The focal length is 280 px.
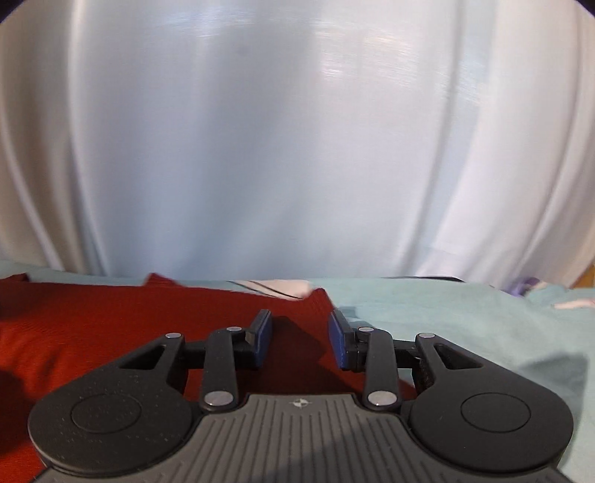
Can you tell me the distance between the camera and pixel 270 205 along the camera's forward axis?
0.258 metres

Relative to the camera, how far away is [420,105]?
0.656 ft

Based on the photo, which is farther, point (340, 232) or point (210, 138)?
point (340, 232)

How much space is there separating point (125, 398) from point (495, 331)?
22.7cm

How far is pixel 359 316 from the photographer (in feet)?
0.641

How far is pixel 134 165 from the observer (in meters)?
0.207

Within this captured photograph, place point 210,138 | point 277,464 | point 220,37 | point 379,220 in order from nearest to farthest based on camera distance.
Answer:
point 277,464
point 220,37
point 210,138
point 379,220

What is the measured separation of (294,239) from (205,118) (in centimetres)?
14.7

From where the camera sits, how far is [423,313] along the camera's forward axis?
19.4 cm

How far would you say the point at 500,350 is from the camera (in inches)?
6.12

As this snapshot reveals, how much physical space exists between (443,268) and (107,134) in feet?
1.254

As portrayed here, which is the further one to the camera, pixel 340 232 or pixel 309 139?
pixel 340 232

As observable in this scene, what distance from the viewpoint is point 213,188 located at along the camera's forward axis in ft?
0.786

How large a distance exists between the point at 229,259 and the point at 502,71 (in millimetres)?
347

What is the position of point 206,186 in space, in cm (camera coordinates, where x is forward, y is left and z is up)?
(23.7, 8.6, 6.1)

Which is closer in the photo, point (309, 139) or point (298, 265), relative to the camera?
point (309, 139)

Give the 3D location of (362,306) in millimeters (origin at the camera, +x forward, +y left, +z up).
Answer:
(207, -47, -40)

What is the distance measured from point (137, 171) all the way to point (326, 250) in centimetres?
20.6

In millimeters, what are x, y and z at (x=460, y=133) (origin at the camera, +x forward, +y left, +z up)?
(216, -152, 115)

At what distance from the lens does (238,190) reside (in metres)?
0.244

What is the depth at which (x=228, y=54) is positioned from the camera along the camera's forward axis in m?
0.164

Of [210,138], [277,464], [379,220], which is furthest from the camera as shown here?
[379,220]

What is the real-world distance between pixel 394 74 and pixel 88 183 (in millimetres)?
289
